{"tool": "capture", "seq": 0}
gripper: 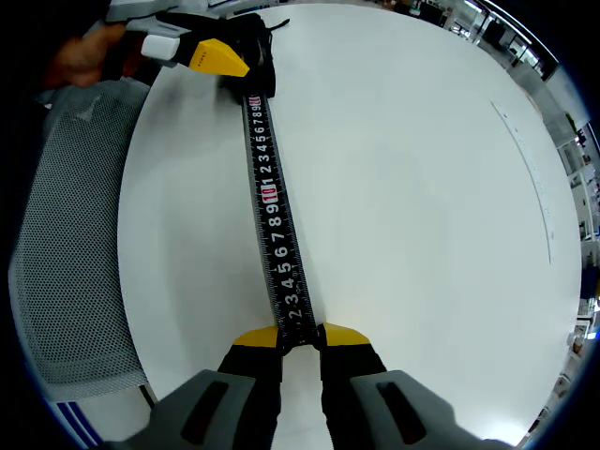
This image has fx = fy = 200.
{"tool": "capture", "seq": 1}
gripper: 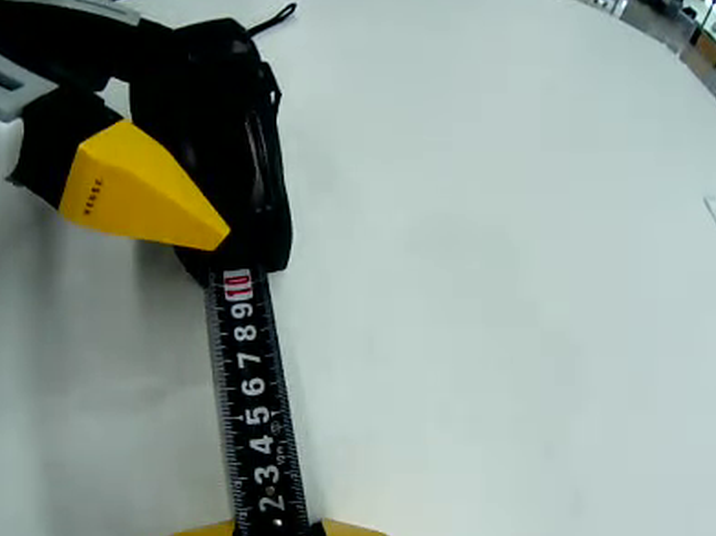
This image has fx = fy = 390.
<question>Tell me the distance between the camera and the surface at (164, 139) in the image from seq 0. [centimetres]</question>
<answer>15.9 cm</answer>
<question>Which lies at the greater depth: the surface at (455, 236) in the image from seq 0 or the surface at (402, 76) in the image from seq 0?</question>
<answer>the surface at (402, 76) in the image from seq 0</answer>
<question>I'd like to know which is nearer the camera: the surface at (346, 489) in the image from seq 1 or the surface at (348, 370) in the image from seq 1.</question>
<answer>the surface at (346, 489) in the image from seq 1</answer>
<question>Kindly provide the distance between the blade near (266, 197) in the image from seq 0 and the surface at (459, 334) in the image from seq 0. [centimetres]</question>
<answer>20.0 cm</answer>
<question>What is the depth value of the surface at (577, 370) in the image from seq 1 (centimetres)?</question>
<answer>15.3 cm</answer>
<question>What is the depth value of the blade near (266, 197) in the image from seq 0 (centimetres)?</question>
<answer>12.3 cm</answer>
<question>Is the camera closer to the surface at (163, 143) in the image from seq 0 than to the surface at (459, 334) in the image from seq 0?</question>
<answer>nope</answer>
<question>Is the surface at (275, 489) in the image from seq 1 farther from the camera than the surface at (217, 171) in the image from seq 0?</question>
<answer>nope</answer>
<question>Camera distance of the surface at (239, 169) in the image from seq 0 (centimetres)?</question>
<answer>14.8 cm</answer>
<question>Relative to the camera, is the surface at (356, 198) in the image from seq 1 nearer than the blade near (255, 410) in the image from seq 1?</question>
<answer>nope</answer>
